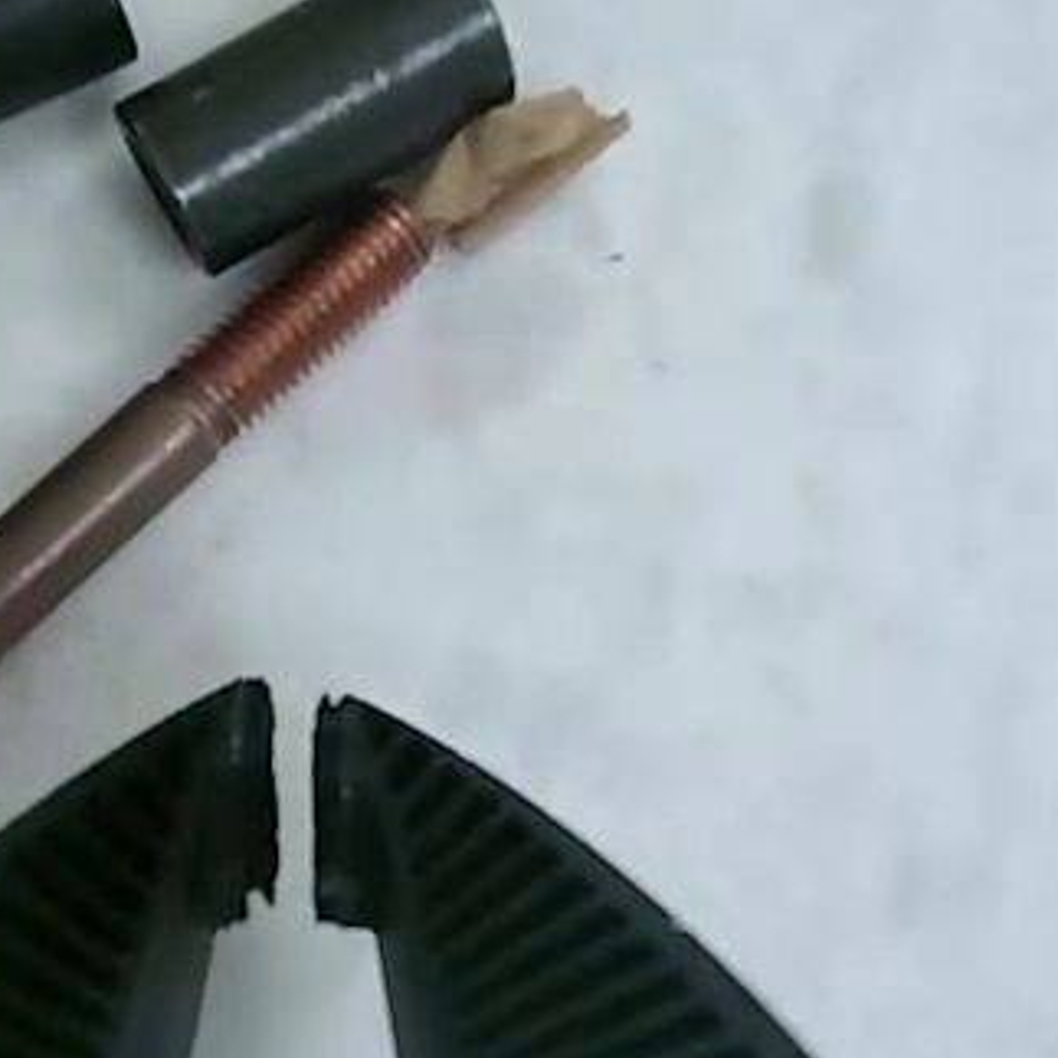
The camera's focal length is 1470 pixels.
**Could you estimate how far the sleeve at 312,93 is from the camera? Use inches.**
about 5.4 in

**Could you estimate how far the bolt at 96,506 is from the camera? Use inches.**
about 5.4 in

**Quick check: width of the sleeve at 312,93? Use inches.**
about 0.7 in

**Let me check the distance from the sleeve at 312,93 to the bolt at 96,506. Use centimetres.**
about 4.3 cm

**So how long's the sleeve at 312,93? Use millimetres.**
about 36 mm

